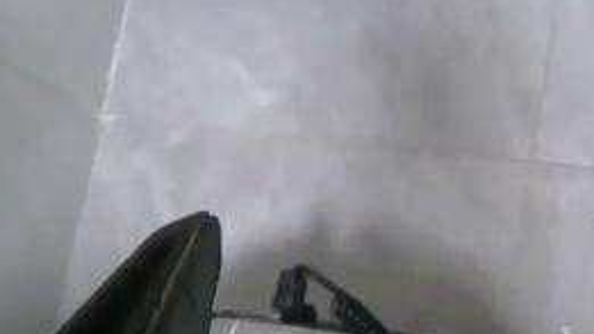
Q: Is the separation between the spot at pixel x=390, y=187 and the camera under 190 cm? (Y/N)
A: Y.
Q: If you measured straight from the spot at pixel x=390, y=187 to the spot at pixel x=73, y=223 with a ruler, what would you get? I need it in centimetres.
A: The distance is about 40.9 cm.
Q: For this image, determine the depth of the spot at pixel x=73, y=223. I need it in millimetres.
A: Roughly 1003 mm from the viewpoint.
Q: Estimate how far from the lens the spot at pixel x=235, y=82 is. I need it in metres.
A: That's 0.978 m.
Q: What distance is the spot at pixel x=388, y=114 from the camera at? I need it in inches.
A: It's about 34.7 in away.
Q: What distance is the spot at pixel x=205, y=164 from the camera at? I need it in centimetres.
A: Around 96.4 cm.
